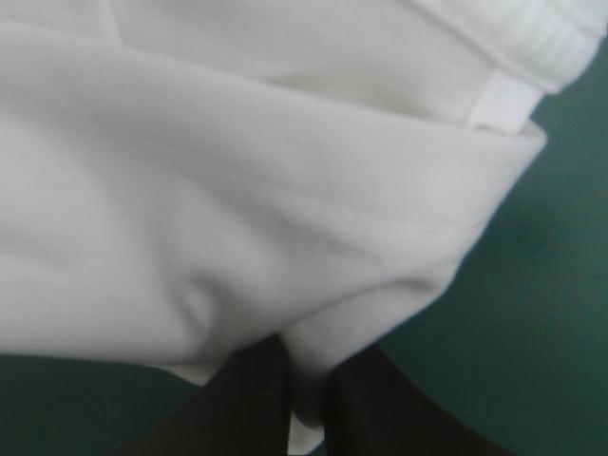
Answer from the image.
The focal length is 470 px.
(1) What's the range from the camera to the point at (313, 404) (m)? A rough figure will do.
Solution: 0.10 m
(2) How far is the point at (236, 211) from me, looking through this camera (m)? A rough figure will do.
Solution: 0.09 m
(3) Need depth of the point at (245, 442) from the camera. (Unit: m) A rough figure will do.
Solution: 0.06 m
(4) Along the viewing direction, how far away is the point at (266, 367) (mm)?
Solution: 84 mm
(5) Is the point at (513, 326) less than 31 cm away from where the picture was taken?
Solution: yes
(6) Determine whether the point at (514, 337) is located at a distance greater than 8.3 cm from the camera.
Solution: yes
